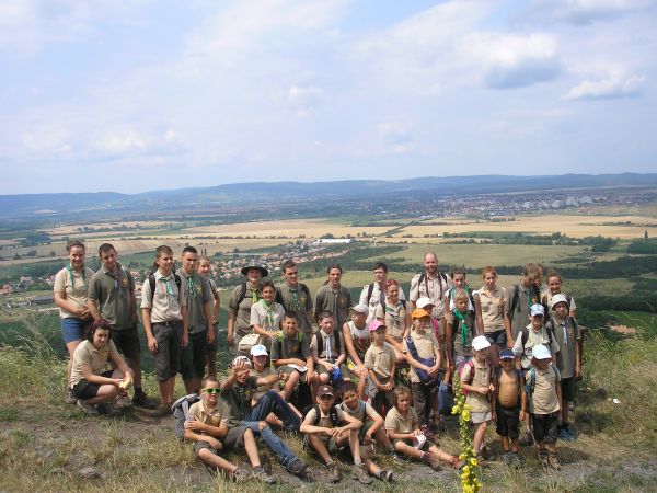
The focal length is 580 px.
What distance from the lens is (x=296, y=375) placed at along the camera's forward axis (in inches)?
248

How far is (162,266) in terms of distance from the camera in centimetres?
632

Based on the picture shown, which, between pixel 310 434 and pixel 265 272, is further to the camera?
pixel 265 272

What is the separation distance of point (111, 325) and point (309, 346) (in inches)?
88.7

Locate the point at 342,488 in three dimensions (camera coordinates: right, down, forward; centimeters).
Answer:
(13, 225, 537)

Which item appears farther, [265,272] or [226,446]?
[265,272]

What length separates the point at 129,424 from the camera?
20.7 feet

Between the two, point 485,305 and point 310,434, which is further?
point 485,305

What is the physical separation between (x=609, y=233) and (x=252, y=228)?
44.9m

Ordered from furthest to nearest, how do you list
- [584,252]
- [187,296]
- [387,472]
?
[584,252] → [187,296] → [387,472]

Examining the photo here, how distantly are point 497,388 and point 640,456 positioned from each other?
1778 millimetres

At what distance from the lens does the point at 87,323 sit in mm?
6492

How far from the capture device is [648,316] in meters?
14.2

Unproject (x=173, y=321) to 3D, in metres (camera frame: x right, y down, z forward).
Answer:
(-1.72, 0.83, 6.38)

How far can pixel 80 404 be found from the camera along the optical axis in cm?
648

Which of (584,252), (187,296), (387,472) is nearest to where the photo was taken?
(387,472)

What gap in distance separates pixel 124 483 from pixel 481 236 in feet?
167

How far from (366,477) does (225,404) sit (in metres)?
1.57

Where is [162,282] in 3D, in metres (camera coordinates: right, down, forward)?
(-1.84, 0.39, 6.37)

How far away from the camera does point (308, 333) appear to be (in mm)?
6949

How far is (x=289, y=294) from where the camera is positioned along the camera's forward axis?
22.7ft

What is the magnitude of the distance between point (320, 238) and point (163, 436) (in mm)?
54597

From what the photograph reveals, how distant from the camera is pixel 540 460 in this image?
6090 millimetres
